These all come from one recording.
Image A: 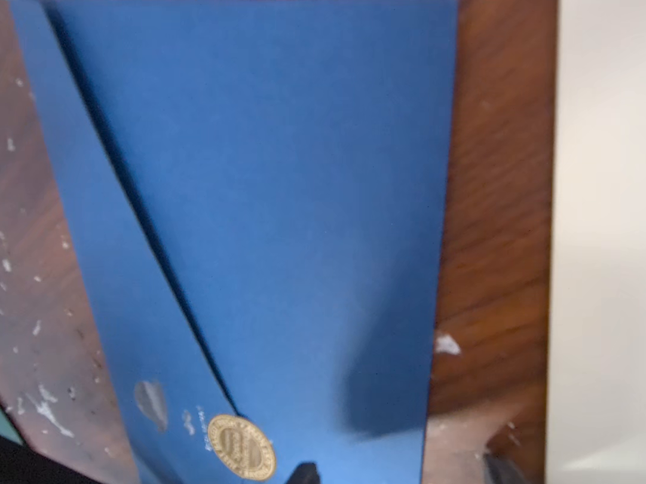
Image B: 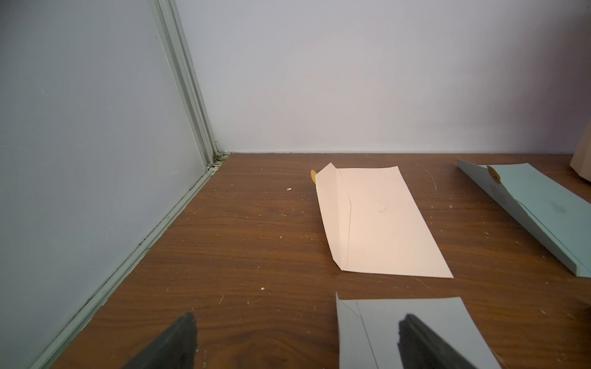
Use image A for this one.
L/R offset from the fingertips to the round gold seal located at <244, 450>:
1.8 inches left
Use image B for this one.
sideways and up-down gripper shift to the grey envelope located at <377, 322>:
2.9 inches right, 3.4 inches down
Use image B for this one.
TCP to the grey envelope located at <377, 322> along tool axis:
2.2 inches
